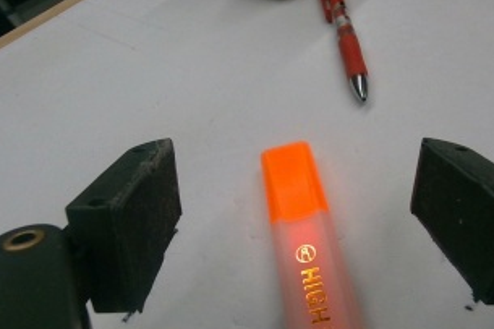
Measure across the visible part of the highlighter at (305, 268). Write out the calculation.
Physical span ≈ 2.3 cm
Opposite edges: (279, 276), (343, 258)
Span in pixels = √((343 − 279)² + (276 − 258)²) = 66 px
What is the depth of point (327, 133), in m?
0.177
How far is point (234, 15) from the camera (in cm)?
27.5
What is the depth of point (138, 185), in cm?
8.4
